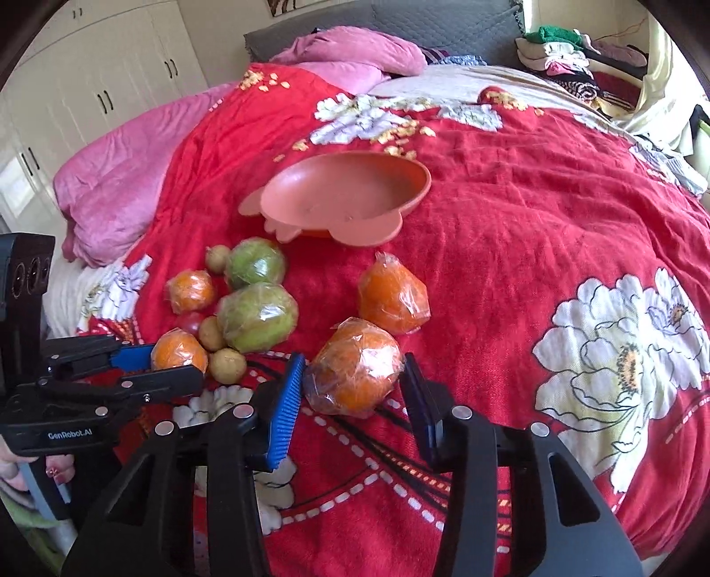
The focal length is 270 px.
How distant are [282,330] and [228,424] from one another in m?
0.09

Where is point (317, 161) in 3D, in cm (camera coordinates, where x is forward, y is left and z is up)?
(26.8, 3.6, 14.1)

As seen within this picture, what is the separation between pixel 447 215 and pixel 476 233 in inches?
1.17

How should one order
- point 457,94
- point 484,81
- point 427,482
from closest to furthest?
point 427,482 → point 457,94 → point 484,81

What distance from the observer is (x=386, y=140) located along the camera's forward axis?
29.8 cm

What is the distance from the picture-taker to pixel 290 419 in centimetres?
8.9

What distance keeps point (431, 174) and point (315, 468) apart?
0.26 meters

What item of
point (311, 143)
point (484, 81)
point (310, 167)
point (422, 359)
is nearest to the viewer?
point (422, 359)

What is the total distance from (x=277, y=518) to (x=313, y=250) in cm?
17.9

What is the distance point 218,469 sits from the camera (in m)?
0.05

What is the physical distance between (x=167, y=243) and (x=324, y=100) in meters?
0.43

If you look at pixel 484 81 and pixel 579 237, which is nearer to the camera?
pixel 579 237

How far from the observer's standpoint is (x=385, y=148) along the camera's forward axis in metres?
0.29

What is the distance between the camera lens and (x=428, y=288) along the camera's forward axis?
0.16 metres

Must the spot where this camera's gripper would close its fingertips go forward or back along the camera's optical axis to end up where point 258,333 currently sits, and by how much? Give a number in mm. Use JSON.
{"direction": "forward", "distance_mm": 23}

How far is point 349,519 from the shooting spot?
0.09m

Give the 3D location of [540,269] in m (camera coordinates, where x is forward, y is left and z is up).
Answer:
(0.133, -0.112, 0.014)

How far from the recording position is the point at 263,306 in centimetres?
15.4

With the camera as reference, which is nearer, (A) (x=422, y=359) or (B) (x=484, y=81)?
(A) (x=422, y=359)

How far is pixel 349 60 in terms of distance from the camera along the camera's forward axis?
65.6cm

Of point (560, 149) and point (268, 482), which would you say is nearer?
point (268, 482)

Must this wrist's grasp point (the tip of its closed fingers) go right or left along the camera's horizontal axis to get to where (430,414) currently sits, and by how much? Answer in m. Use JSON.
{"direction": "right", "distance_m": 0.024}

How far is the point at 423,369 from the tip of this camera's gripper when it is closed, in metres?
0.04

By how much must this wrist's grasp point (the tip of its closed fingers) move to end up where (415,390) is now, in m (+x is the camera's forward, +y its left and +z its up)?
(-0.037, -0.022, 0.001)

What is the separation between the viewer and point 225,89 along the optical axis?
40.6cm

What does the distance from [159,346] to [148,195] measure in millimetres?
341

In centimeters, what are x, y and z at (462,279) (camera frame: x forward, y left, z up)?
(15.0, -6.5, 0.7)
